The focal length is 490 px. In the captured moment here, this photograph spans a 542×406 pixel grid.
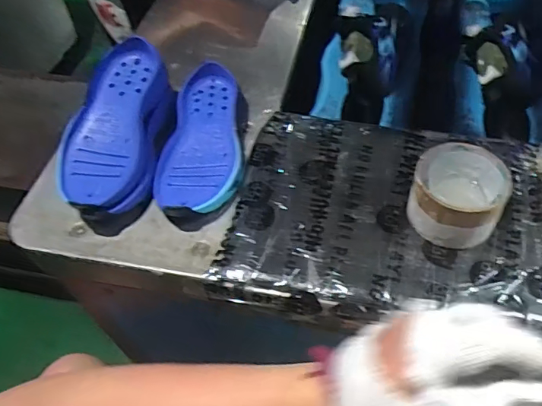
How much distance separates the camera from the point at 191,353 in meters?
0.58

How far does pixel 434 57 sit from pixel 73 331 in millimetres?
1285

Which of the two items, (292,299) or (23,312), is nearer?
(292,299)

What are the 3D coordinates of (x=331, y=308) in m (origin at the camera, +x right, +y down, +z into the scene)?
(0.055, 0.095, 0.436)

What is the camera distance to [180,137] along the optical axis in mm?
544

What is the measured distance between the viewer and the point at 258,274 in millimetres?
444

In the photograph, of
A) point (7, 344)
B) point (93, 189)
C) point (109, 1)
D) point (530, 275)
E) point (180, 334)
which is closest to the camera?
point (530, 275)

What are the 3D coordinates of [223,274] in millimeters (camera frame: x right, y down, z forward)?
(-44, 66, 452)

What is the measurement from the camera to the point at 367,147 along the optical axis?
0.53 m

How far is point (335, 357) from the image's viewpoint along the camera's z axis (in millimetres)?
327

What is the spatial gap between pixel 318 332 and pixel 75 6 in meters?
1.55

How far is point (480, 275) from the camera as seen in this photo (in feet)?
1.40

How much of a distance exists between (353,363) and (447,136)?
12.84 inches

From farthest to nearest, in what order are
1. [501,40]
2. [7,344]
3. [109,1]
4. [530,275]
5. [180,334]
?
1. [7,344]
2. [109,1]
3. [501,40]
4. [180,334]
5. [530,275]

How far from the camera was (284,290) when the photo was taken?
44.0 centimetres

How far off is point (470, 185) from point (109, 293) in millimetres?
404

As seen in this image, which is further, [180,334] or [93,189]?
[180,334]

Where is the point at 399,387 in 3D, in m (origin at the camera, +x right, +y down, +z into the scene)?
(0.074, 0.106, 0.274)

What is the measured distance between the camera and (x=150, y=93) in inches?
20.81

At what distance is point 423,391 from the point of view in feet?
0.87

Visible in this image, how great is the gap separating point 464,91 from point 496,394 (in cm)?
48.4

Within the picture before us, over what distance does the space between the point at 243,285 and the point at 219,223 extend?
0.247 feet

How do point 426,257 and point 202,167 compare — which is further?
point 202,167
